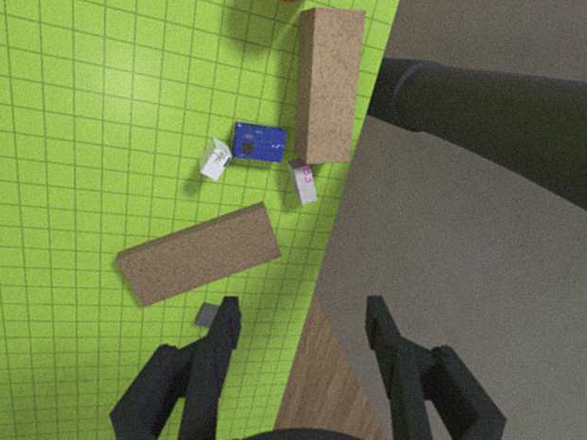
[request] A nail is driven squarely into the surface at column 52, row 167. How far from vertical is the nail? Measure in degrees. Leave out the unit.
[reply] 0
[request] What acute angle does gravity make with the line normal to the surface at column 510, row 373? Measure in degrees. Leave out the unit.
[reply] 90
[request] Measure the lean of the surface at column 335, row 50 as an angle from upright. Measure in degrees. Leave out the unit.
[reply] 90
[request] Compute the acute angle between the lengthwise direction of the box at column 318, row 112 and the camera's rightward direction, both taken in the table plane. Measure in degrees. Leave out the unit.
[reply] 88
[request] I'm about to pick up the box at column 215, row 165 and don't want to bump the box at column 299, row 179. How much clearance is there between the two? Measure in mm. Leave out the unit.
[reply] 81
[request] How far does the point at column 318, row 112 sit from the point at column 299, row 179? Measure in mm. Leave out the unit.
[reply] 89
